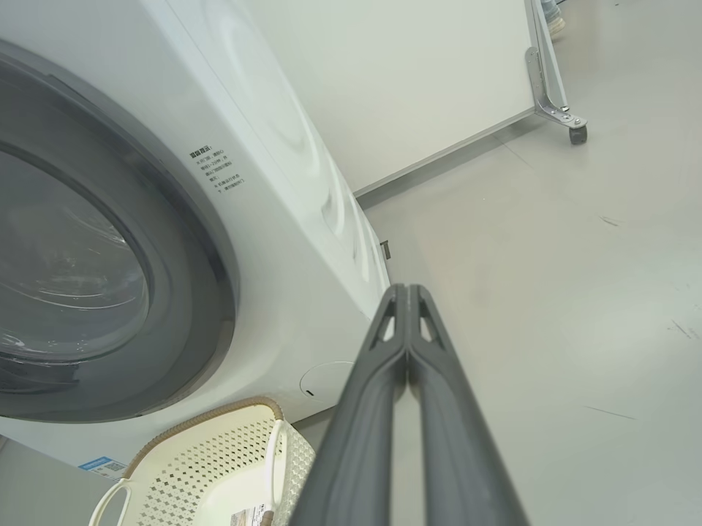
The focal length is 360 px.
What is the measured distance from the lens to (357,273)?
499mm

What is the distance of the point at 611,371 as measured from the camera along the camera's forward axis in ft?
1.49

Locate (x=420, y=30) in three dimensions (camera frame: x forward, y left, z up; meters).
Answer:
(0.809, -0.158, 0.536)

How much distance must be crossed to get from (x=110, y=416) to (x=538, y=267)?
0.69m

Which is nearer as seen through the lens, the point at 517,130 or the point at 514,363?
the point at 514,363

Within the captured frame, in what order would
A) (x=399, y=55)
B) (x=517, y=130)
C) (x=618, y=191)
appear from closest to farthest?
(x=618, y=191)
(x=399, y=55)
(x=517, y=130)

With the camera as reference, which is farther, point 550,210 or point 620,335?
point 550,210

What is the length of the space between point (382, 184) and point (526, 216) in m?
0.43

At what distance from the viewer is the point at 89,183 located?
1.082ft

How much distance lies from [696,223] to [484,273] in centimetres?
36.4

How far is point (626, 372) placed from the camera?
1.449 ft

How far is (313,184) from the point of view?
18.88 inches

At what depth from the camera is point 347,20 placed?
0.78 meters

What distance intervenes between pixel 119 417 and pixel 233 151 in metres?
0.39

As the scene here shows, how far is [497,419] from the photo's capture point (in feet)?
1.59

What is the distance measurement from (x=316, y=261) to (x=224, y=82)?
196 mm

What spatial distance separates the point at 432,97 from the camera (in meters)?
0.90

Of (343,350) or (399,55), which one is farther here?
(399,55)

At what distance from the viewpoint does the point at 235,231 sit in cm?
38.2

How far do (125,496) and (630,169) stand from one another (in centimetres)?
106.1

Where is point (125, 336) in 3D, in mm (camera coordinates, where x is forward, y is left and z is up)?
(461, 269, -88)

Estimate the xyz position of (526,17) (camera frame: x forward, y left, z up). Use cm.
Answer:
(81.6, -42.1, 59.5)

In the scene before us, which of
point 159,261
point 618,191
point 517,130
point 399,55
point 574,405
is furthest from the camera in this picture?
point 517,130
